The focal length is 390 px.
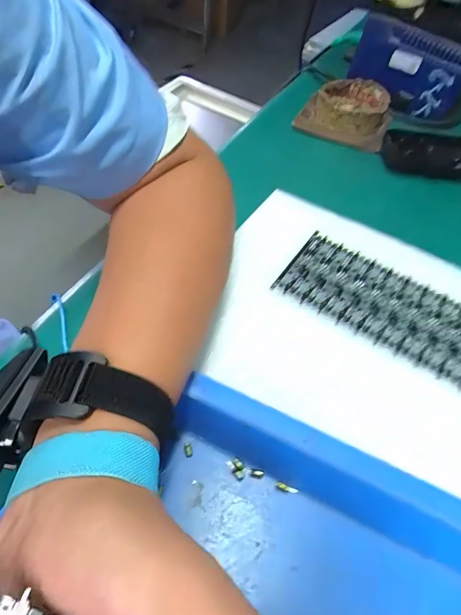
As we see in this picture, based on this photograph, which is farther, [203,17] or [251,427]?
[203,17]

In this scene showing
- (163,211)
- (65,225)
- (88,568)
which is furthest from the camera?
(65,225)

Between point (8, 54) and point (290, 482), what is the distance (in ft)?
0.876

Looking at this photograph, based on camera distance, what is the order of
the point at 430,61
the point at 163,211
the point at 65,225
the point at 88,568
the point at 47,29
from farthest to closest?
the point at 65,225, the point at 430,61, the point at 163,211, the point at 47,29, the point at 88,568

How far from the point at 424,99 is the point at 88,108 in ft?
1.485

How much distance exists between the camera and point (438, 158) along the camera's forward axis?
446mm

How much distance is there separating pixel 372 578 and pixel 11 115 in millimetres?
313

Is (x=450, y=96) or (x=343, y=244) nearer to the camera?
(x=343, y=244)

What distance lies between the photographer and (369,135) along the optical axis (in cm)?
47.2

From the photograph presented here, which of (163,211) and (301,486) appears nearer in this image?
(301,486)

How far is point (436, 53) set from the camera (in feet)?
1.602

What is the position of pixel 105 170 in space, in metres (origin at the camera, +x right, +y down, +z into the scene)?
(-0.076, -0.084, 0.235)

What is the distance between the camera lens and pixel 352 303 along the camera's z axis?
31.0 centimetres

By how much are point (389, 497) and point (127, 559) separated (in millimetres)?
151

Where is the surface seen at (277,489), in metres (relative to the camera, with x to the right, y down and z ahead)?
(0.029, 0.112, 0.239)

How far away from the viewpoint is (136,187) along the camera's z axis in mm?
266

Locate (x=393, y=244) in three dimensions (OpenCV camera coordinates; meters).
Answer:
(0.145, -0.057, 0.344)

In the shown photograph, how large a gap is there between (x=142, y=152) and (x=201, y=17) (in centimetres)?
210.8

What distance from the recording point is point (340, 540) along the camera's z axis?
22.6cm

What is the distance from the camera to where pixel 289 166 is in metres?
0.593

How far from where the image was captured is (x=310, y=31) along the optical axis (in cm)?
138.4

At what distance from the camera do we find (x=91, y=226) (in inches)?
55.54

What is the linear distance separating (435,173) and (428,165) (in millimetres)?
14
